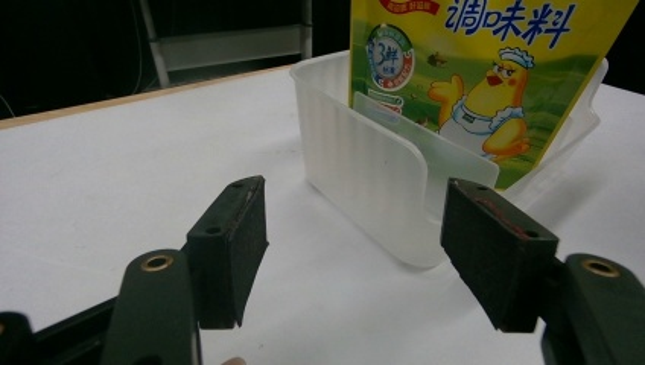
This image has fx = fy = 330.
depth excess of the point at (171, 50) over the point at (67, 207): 129.6cm
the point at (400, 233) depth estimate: 20.2cm
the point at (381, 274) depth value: 20.9cm
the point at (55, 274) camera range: 19.9cm
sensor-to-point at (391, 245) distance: 21.5cm
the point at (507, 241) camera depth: 7.2cm
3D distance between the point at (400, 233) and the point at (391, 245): 1.7cm
